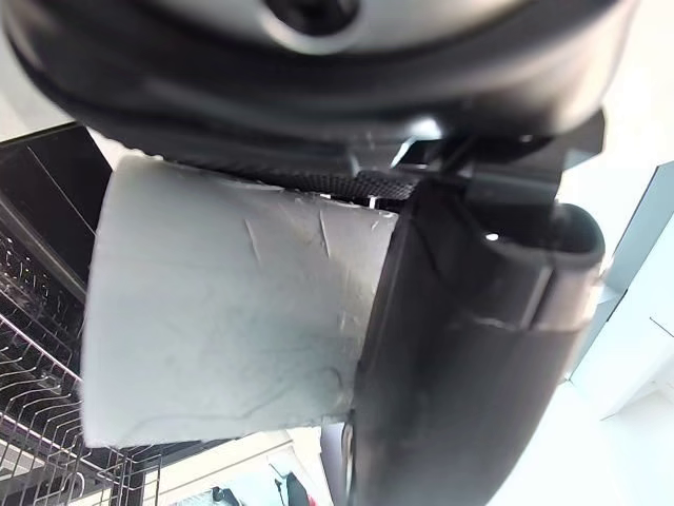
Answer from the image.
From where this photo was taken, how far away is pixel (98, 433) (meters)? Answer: It's 0.080 meters away.
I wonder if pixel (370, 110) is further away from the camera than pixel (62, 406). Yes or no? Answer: no
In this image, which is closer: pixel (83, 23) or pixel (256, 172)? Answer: Pixel (83, 23), it seems.
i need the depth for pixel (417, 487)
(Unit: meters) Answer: It's 0.082 meters away.
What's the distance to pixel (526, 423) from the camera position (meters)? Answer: Around 0.070 meters.
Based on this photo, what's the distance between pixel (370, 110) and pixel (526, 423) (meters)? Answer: It comes to 0.073 meters.
